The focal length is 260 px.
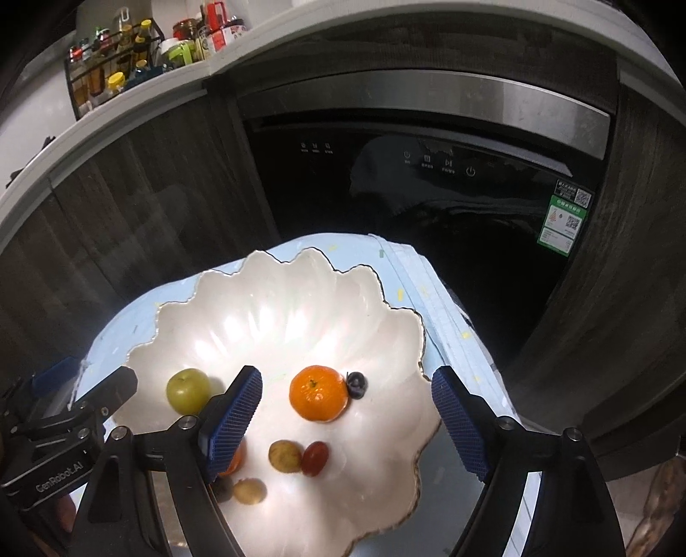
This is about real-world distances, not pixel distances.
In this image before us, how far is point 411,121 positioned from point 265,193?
15.68 inches

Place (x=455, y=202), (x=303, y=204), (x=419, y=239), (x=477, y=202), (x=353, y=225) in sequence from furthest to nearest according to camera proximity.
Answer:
1. (x=303, y=204)
2. (x=353, y=225)
3. (x=419, y=239)
4. (x=455, y=202)
5. (x=477, y=202)

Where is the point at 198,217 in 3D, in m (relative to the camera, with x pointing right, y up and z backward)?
(-0.319, 0.170, -0.490)

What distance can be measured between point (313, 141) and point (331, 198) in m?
0.11

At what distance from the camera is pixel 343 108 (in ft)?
0.96

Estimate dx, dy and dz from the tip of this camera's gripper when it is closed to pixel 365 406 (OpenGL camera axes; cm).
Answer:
(1.4, -5.3, -6.8)

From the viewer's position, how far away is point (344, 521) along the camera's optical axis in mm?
123

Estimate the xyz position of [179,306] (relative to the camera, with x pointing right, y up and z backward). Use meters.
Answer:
(-0.178, -0.012, -0.242)

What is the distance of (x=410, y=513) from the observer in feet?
0.31

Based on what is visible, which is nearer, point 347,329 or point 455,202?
point 347,329

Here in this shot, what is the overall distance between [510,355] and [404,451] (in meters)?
0.36

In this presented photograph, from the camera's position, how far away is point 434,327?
0.24m

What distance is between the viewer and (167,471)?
4.7 cm

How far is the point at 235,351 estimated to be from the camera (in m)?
0.26

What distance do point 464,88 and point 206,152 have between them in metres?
0.49

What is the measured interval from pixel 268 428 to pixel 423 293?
20.0 cm

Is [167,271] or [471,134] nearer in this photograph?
[471,134]

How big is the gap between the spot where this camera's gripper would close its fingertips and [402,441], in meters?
0.07

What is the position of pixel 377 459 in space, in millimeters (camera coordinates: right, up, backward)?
(22, -115, -159)

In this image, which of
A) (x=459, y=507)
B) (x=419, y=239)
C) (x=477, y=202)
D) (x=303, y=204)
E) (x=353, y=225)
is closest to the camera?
(x=459, y=507)

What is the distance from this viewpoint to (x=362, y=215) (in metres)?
0.42

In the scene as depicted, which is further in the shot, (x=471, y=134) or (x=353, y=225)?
(x=353, y=225)

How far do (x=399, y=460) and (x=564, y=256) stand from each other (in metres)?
0.28

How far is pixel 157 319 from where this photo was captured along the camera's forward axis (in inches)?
8.96

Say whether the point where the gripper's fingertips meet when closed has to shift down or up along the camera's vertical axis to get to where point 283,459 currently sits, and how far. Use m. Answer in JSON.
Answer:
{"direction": "down", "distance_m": 0.084}

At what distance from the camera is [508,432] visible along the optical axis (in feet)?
0.21

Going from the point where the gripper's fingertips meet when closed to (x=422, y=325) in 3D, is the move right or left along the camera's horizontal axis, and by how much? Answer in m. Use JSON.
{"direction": "right", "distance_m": 0.050}
